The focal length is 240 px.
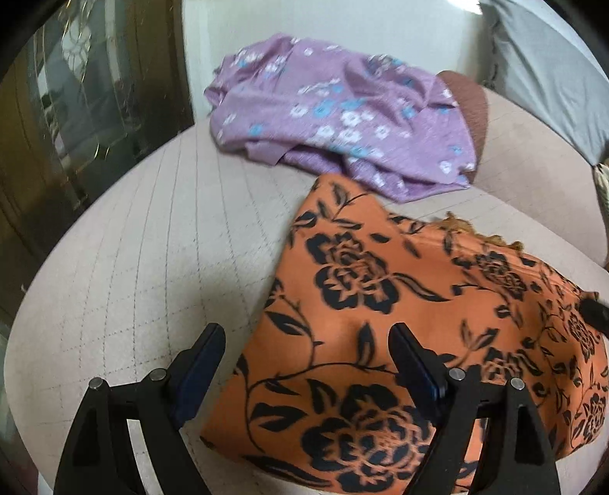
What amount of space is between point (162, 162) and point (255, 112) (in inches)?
7.56

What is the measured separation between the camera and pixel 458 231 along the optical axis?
22.7 cm

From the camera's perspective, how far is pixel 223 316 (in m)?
0.171

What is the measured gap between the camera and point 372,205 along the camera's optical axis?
216 mm

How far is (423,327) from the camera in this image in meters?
0.145

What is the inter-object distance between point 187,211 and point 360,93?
1.036ft

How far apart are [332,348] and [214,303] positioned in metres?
0.102

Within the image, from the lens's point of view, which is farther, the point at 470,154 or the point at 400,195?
the point at 470,154

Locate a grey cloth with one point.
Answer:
(546, 73)

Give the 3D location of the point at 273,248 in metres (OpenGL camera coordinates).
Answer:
(-0.029, -0.001, -0.219)

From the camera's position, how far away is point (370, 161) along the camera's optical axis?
0.274m

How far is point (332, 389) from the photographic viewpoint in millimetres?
113

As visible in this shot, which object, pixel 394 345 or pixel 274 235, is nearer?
pixel 394 345

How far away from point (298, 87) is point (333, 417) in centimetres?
47.1

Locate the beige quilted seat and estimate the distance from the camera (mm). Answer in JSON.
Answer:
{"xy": [151, 247], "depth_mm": 214}

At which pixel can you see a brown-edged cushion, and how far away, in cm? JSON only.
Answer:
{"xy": [473, 100], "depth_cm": 31.9}

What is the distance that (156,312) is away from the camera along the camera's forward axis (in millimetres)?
166

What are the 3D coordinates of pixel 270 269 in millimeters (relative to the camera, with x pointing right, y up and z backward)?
(-30, -19, -203)

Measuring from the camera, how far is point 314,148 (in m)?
0.289

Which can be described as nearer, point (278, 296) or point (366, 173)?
point (278, 296)
